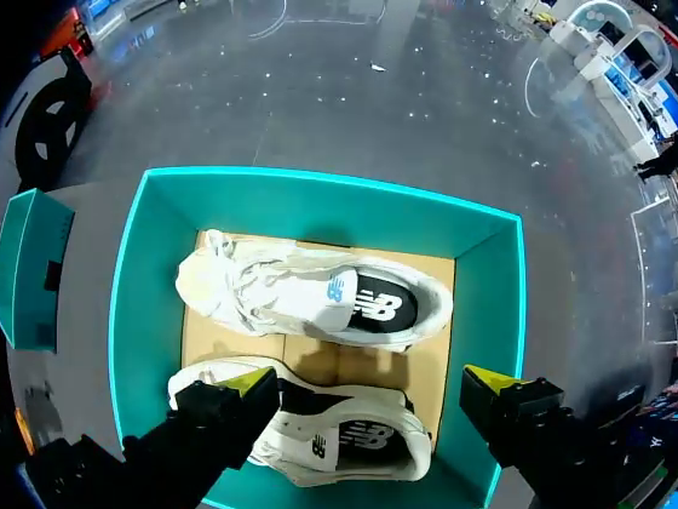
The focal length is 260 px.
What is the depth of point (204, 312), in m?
0.226
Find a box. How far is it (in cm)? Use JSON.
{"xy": [417, 372], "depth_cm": 30.8}
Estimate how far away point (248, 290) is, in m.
0.222
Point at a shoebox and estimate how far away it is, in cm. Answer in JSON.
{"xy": [430, 230], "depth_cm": 25.4}
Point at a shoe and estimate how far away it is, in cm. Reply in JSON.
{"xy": [258, 287], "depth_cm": 22.2}
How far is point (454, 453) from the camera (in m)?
0.249
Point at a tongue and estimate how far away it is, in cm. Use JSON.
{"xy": [317, 297], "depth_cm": 22.0}
